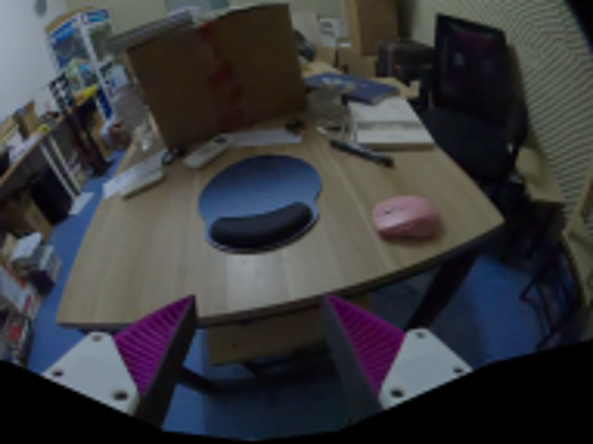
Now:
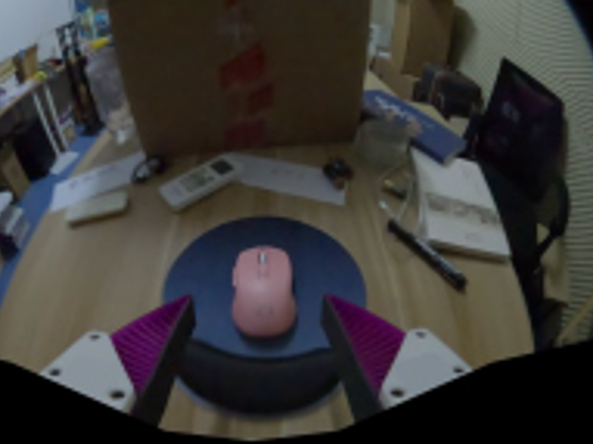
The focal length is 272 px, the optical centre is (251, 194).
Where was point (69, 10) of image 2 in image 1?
[53, 66]
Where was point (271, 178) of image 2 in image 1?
[253, 140]
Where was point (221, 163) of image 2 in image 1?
[220, 138]
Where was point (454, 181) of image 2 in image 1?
[381, 111]
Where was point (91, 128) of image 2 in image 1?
[99, 170]
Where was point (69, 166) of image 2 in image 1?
[87, 203]
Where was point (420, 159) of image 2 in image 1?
[354, 105]
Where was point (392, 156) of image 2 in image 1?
[332, 108]
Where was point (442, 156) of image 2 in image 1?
[370, 99]
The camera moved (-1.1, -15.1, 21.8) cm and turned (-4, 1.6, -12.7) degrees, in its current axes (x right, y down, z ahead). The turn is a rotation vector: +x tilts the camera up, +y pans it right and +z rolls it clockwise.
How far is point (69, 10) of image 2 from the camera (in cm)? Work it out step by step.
In image 1: (53, 66)
Lens distortion: too large to triangulate
Depth ~ 222.1 cm
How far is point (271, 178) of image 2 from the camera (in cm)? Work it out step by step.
In image 1: (253, 140)
Lens distortion: small
Without the rotation = (253, 140) rotated by (4, -1.6, 12.7) degrees = (260, 121)
Shift in y = 121 - 178 = -57 px
Pixels from centre = 121 - 194 = -73 px
Depth = (focal length * move down - pixels from centre * move ahead) / shift = (272 * (-15.1) - (-73) * 21.8) / (-57) = (-4107.2 - (-1591.4)) / (-57) = -2515.8 / (-57) = 44.1 cm
